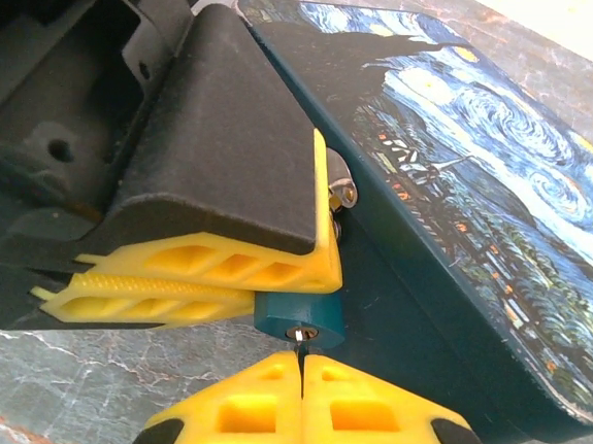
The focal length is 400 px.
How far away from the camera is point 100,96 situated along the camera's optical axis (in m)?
0.059

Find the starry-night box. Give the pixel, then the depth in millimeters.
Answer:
(466, 175), 124 millimeters

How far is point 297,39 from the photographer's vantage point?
15.2cm

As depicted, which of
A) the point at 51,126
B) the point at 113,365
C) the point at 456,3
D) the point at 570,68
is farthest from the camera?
the point at 456,3

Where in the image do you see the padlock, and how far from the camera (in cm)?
(299,313), 9.7 cm

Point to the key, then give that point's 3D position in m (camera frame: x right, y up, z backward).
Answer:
(301, 342), at (0.001, -0.031, -0.103)

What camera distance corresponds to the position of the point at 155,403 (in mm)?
152

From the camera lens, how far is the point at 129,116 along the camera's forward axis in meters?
0.061

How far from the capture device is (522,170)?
136 millimetres

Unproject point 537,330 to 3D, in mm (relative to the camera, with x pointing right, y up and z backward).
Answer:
(56, -25, -92)

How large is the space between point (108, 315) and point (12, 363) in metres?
0.100

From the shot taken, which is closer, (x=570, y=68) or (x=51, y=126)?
(x=51, y=126)

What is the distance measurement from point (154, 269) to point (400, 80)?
12.3 cm

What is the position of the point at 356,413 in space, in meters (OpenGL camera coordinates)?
(0.011, -0.035, -0.073)

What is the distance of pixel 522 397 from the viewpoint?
0.088 metres

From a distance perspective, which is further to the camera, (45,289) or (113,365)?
(113,365)

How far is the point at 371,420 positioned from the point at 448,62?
159 mm

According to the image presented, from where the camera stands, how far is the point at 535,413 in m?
0.086

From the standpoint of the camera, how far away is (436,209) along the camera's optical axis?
0.109 m

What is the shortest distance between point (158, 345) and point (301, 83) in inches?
4.56
